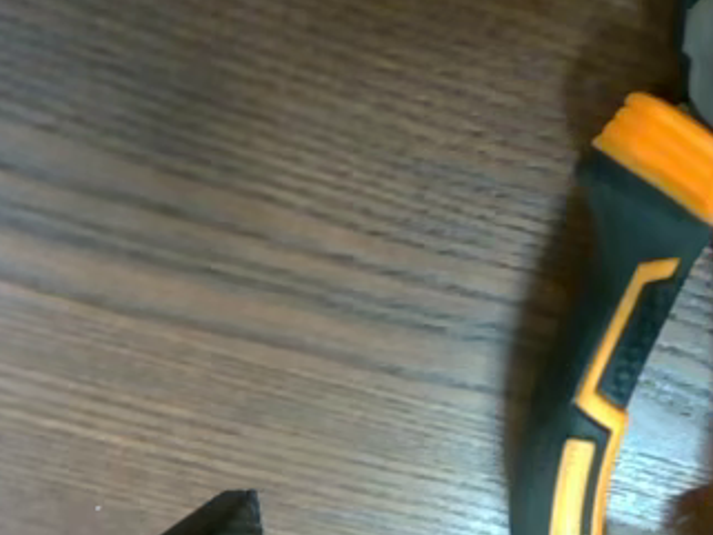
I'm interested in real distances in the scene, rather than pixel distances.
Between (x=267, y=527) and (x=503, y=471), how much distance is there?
1.92 inches

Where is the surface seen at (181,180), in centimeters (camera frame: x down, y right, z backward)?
(-1.5, -2.9, -13.0)

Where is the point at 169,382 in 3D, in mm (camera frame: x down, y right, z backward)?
(21, -34, -142)

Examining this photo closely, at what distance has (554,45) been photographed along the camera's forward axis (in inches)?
4.48

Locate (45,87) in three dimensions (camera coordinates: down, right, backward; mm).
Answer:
(-29, -50, -128)

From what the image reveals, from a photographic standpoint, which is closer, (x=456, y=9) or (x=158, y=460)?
(x=456, y=9)

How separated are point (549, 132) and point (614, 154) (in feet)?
0.06

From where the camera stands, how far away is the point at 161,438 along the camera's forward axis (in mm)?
147

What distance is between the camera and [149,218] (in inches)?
5.22

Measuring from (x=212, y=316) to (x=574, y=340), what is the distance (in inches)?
2.56

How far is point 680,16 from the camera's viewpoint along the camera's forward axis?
101 mm

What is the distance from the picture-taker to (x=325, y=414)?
0.14 m

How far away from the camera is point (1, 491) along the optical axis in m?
0.15

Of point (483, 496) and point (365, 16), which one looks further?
point (483, 496)

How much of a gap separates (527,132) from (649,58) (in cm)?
2.3

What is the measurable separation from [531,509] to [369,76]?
0.08 metres

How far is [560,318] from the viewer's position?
0.13 m

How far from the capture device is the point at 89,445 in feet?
0.49

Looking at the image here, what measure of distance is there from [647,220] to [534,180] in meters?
0.03

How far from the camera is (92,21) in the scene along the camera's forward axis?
0.12 m

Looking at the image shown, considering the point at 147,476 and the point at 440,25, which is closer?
the point at 440,25
